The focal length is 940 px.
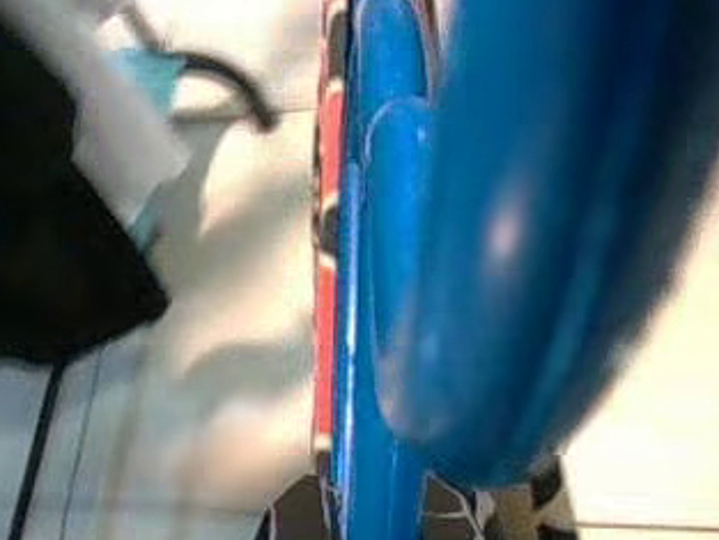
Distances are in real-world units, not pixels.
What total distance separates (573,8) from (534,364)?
0.02 m

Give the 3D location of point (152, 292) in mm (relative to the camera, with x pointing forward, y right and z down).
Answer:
(972, -215, 24)

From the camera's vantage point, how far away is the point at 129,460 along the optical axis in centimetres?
110.5

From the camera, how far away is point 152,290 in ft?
3.18

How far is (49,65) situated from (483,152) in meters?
0.75

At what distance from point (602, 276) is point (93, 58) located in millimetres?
920

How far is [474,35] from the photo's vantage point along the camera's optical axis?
0.192ft

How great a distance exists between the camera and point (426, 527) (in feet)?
0.27

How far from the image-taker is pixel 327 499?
0.09 metres

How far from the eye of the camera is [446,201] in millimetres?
60

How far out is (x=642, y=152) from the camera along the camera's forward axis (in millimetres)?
56

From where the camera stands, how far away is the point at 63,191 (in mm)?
810

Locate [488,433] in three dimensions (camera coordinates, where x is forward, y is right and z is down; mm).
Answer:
(59, 8, 10)

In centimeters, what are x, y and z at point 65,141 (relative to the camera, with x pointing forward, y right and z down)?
(77.4, -24.2, -10.5)

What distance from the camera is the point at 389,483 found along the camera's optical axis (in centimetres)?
7.4
